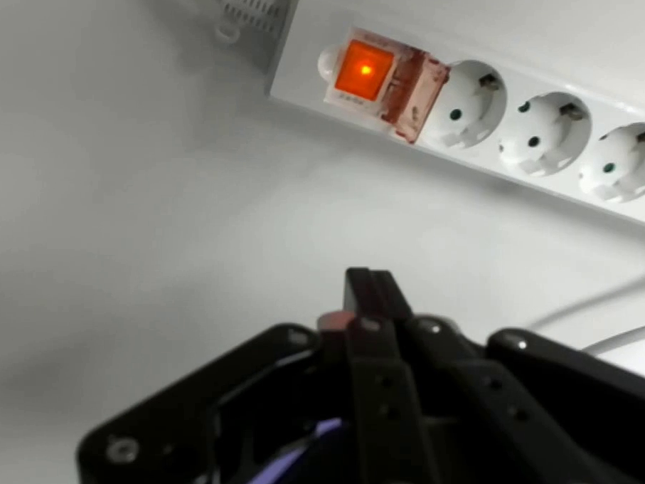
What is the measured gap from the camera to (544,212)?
308mm

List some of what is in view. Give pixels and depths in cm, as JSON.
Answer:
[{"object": "power strip", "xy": [504, 115], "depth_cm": 24.5}, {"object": "switch", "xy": [365, 70], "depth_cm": 23.6}]

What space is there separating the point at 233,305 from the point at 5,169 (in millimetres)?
155

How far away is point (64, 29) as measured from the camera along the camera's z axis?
0.247m

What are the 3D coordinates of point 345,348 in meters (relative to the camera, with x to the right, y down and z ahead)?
(0.005, 0.025, 0.122)

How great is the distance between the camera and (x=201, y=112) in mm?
271

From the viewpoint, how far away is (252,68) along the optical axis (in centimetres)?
26.2

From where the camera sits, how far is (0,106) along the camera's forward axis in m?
0.263

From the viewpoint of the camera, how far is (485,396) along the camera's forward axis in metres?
0.097

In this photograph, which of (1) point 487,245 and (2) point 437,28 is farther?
(1) point 487,245

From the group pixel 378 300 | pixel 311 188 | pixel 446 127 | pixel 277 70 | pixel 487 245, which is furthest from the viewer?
pixel 487 245

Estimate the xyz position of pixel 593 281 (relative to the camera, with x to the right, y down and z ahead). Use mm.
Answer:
(163, 24, 333)

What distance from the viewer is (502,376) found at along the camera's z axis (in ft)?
0.339

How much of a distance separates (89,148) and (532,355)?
0.247 metres

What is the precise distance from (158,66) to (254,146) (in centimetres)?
6.3

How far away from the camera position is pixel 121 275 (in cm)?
31.7

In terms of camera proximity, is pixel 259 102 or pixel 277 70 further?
pixel 259 102

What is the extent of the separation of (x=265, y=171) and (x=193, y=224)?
55 mm
